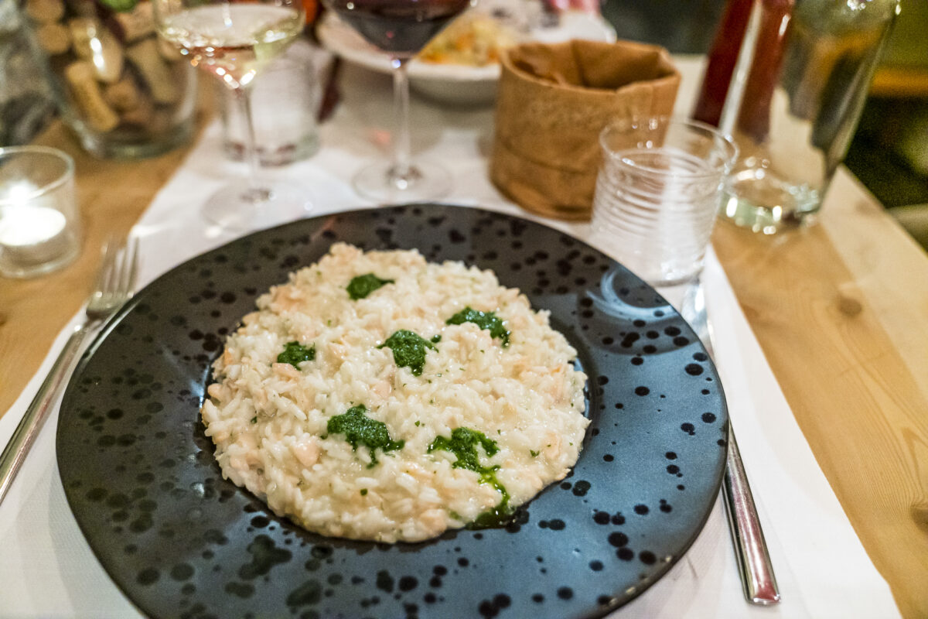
size check: the pesto sauce swirl located at (363, 432) or the brown paper bag, which wins?
brown paper bag

How long is the white bowl in reality (centimeters)? Roughly is fine.
23

how far is it the pesto sauce swirl located at (363, 432) to the brown paper bag located at (570, 116)
Use centimeters. Roughly is fine.
27

Could you estimate how far the pesto sauce swirl located at (363, 432) is from the camera (centimeters)? Roughly is fine.
42

